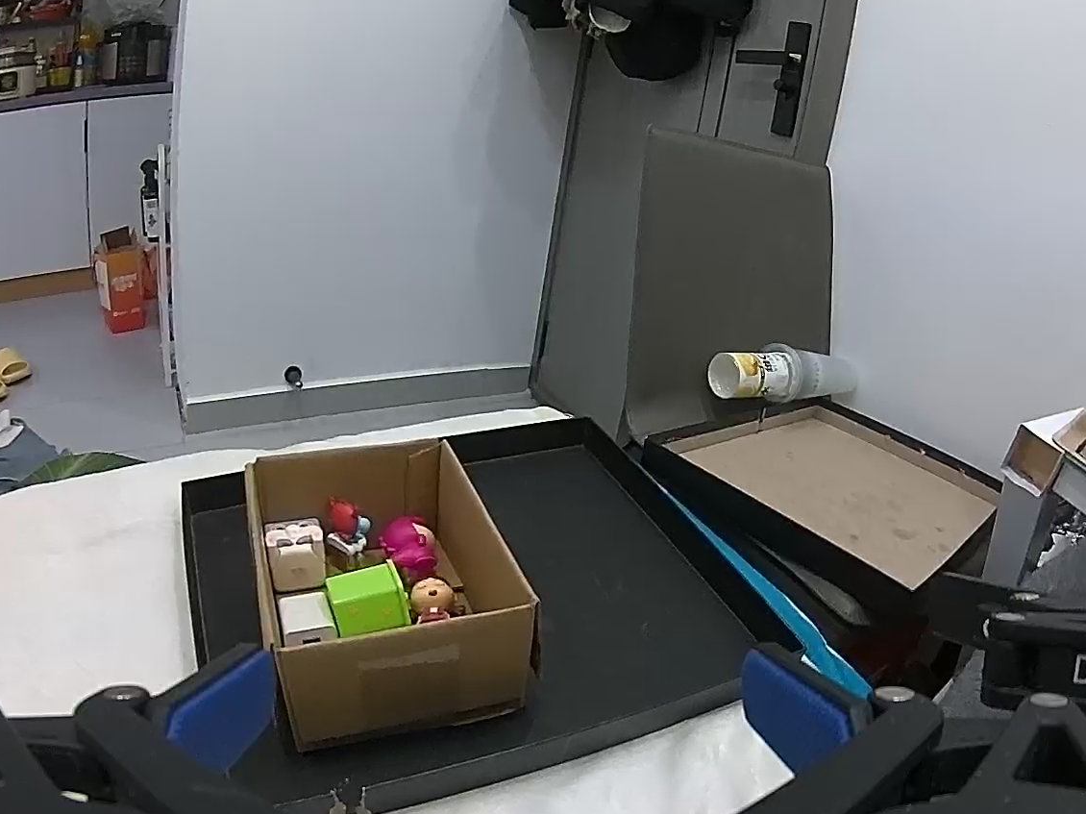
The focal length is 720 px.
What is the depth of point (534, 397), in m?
1.967
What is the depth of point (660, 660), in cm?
51.9
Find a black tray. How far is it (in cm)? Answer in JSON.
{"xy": [650, 621], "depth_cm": 55.5}
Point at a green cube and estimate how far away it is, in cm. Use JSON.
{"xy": [366, 600], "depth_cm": 46.8}
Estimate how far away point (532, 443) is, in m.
0.735
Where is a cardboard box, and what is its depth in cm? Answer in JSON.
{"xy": [462, 669], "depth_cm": 40.7}
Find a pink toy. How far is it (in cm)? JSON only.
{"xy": [404, 538], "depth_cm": 54.5}
